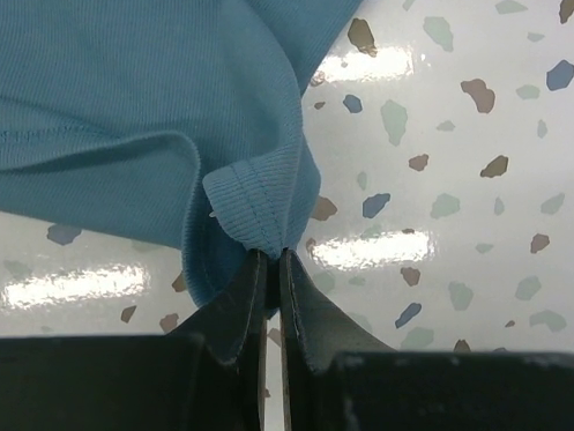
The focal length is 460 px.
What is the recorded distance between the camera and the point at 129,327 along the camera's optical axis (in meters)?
0.22

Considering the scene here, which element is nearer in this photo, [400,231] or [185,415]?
[185,415]

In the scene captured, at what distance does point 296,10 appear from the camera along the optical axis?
206 millimetres

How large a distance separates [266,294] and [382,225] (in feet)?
0.39

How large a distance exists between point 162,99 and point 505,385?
0.21 metres

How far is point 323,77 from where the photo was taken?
212mm

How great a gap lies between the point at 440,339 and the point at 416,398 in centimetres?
21.7

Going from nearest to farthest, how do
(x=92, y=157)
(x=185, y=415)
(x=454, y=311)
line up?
1. (x=185, y=415)
2. (x=92, y=157)
3. (x=454, y=311)

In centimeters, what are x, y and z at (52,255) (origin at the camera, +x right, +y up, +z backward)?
(-11.2, -1.9, -21.5)

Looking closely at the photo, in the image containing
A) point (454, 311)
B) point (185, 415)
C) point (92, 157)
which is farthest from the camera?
point (454, 311)

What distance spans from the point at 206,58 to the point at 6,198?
0.375 ft

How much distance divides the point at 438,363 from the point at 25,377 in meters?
0.03

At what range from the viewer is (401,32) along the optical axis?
0.21 meters

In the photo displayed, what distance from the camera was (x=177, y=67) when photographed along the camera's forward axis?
0.690ft

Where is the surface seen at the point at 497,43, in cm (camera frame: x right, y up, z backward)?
(10.0, 8.2, -21.5)

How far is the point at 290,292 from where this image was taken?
105mm

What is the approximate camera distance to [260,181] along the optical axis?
0.16m

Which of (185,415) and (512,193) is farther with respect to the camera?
(512,193)

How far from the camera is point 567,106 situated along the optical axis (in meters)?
0.22

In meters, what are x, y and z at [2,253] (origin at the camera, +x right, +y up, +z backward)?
(-0.136, -0.018, -0.213)

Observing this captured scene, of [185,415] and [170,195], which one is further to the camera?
[170,195]

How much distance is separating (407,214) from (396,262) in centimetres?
2.4

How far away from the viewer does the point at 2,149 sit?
20.6cm
